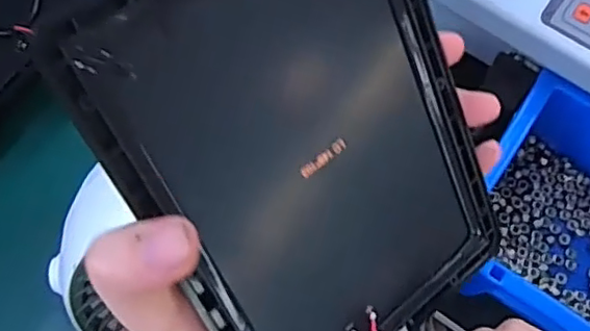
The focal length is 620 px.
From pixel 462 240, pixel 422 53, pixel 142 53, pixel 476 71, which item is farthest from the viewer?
pixel 476 71

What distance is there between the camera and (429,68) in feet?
0.705

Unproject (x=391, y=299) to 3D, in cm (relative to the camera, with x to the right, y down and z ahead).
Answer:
(3.6, 4.9, 23.3)

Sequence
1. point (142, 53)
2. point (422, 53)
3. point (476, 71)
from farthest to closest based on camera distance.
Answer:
point (476, 71) → point (422, 53) → point (142, 53)

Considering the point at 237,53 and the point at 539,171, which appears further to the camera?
the point at 539,171

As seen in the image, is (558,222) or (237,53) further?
(558,222)

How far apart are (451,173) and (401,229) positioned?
0.094 ft

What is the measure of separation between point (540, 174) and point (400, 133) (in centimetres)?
21.0

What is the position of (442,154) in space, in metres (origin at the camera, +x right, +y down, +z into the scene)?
(0.055, -0.004, 0.229)

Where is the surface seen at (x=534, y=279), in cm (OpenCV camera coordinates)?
(14.5, 6.9, 37.9)

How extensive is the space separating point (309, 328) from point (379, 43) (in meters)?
0.100

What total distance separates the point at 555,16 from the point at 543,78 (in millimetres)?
46

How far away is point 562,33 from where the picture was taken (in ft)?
0.986

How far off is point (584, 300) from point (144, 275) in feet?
1.003

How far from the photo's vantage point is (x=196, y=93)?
0.172 meters

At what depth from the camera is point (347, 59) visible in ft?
0.661

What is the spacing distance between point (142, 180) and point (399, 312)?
0.385 feet

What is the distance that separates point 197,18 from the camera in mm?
166

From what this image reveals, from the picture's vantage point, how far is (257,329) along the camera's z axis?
0.665 feet

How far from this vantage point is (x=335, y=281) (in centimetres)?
22.0

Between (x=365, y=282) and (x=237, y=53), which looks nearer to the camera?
(x=237, y=53)

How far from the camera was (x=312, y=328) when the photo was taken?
217 mm

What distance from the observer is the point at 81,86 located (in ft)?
0.491
